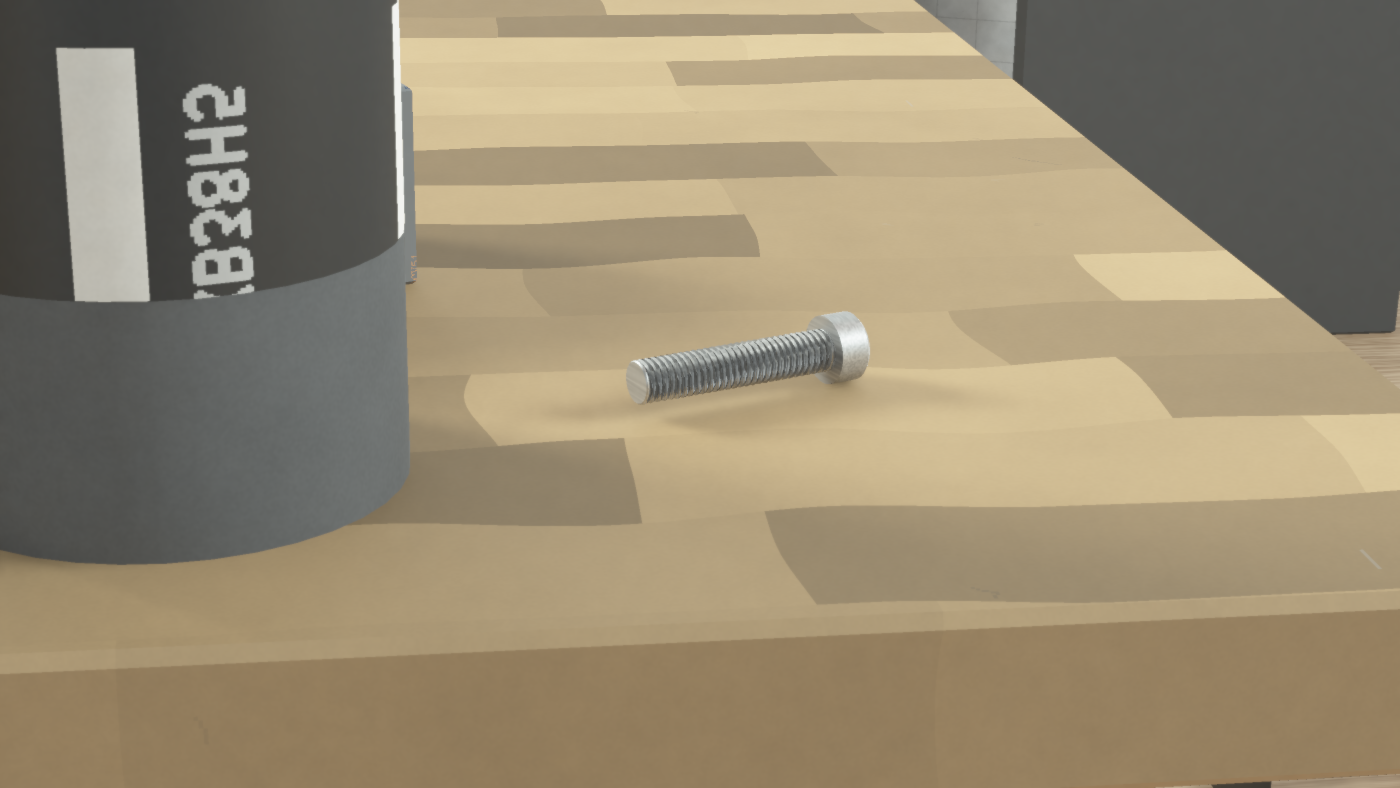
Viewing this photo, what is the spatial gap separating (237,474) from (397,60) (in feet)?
0.220

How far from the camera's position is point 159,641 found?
12.84 inches

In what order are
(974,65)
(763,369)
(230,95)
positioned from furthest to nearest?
(974,65) → (763,369) → (230,95)

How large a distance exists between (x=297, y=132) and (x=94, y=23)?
0.106 ft

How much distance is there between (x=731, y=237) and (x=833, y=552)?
174mm

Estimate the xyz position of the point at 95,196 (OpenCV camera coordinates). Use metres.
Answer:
(-0.083, -0.027, 0.332)

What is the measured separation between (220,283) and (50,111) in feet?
0.109

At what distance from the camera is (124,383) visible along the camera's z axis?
34.1 centimetres

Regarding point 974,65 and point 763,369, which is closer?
point 763,369

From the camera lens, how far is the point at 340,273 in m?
0.353

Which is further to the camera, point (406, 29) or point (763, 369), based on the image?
point (406, 29)

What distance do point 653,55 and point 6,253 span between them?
389mm

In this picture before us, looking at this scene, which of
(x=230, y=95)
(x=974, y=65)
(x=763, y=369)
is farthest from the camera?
(x=974, y=65)

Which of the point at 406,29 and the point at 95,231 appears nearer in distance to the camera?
the point at 95,231

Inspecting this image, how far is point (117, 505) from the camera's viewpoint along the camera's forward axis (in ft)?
1.139

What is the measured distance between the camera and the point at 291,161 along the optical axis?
341 mm

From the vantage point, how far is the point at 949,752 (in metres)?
0.345

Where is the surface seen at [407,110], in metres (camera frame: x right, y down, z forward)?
(-0.058, -0.056, 0.473)

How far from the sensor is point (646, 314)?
469 mm

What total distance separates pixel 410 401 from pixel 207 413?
0.251 ft

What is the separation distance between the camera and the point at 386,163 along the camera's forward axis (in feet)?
1.182

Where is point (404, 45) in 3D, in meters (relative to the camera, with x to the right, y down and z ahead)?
(-0.088, -0.104, 0.718)

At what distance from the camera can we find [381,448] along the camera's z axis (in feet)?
1.216
